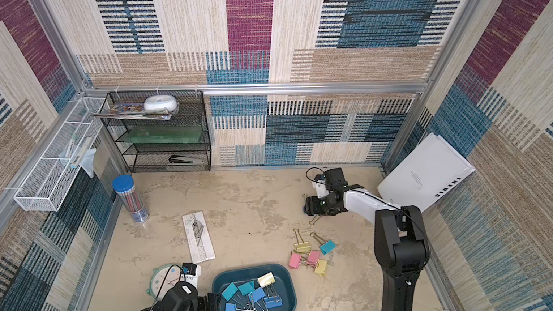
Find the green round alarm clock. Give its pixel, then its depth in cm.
(162, 277), 89.1 cm
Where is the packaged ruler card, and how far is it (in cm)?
(201, 249), 97.2 cm
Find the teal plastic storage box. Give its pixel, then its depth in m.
(246, 294), 0.857 m
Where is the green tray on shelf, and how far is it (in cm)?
(184, 133), 107.9 cm
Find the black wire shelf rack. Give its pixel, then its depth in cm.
(156, 131), 105.9 cm
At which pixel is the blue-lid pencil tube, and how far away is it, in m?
(124, 185), 0.915 m
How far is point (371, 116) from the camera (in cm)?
108.4
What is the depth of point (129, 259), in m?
0.960
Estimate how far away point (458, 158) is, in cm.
81.3
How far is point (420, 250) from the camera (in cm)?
57.8
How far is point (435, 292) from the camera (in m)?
0.889
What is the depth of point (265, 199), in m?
1.122
